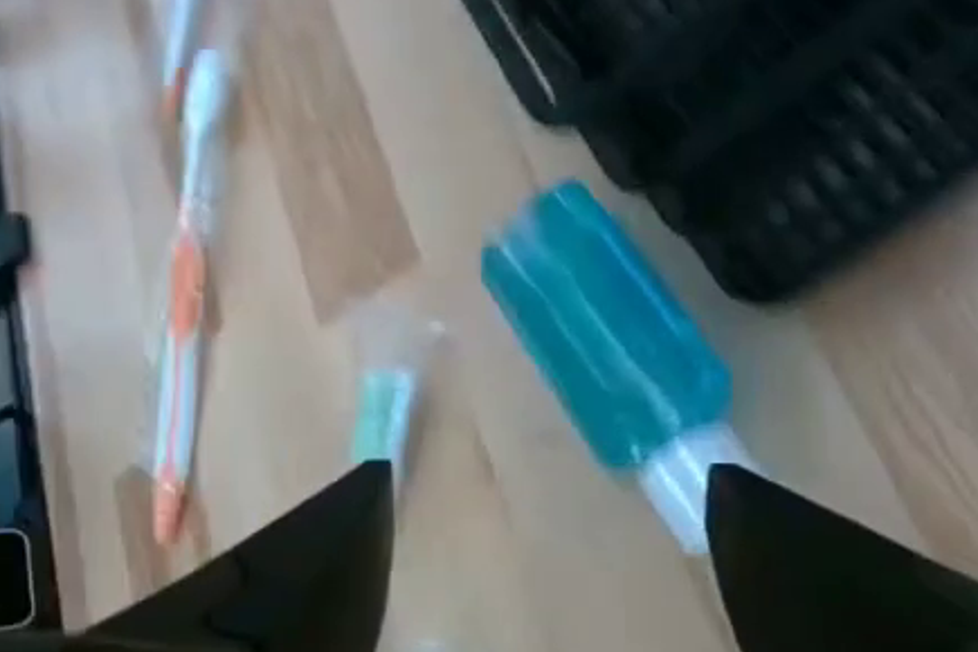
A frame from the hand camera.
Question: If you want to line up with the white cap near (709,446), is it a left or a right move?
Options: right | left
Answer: right

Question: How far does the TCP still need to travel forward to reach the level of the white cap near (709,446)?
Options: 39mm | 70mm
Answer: 39mm

